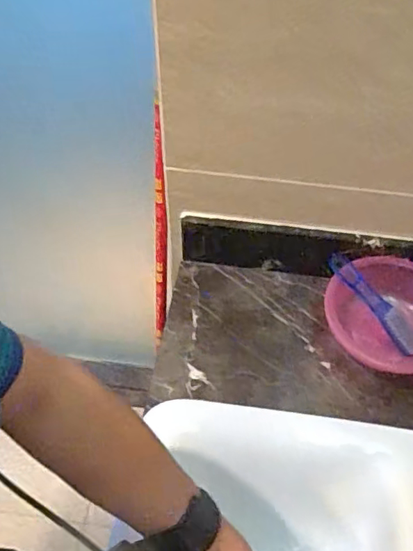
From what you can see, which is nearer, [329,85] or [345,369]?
[329,85]

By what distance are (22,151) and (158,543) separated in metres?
0.760

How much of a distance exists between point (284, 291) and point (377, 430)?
297 mm

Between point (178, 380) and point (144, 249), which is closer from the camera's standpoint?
point (178, 380)

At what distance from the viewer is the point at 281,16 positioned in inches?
24.56

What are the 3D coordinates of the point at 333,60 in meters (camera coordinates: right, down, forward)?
(0.157, -0.264, 0.655)

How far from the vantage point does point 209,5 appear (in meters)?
0.624

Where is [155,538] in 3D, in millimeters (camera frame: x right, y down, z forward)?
(-39, 209, 432)

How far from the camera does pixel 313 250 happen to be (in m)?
0.855

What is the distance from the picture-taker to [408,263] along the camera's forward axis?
0.825 metres

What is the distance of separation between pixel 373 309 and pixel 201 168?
33.2cm

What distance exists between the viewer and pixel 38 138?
963 mm

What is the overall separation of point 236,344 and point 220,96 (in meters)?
0.359

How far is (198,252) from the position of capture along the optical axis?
89.2 centimetres

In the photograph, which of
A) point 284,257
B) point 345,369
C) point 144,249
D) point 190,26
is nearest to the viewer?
point 190,26

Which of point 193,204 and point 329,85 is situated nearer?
point 329,85

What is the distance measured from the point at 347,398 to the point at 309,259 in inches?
9.00

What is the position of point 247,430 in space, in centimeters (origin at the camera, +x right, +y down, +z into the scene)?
(5.1, 18.6, 65.1)

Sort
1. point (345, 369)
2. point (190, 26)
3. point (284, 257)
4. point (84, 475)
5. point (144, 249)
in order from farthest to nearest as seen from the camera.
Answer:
point (144, 249), point (284, 257), point (345, 369), point (190, 26), point (84, 475)

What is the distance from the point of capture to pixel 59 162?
1.004 metres

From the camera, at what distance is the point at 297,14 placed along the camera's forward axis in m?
0.617

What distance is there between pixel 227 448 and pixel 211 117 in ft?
1.435

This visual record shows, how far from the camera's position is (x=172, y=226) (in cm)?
86.8
